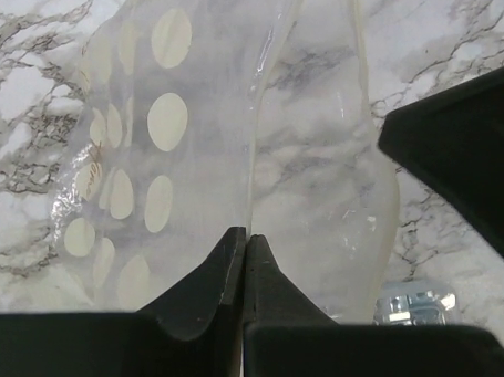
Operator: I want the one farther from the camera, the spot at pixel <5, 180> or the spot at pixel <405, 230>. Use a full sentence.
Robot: Checking the spot at pixel <5, 180> against the spot at pixel <405, 230>, the farther from the camera turns out to be the spot at pixel <5, 180>.
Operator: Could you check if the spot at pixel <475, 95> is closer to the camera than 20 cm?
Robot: yes
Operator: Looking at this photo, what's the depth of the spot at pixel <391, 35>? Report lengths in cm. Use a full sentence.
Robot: In this image, the depth of the spot at pixel <391, 35> is roughly 33.8 cm.
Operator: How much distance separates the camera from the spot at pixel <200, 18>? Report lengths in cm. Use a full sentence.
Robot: From where the picture was taken, the spot at pixel <200, 18> is about 35.7 cm away.
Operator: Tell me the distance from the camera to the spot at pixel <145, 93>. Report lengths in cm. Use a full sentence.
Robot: In camera coordinates, the spot at pixel <145, 93> has a depth of 36.4 cm.
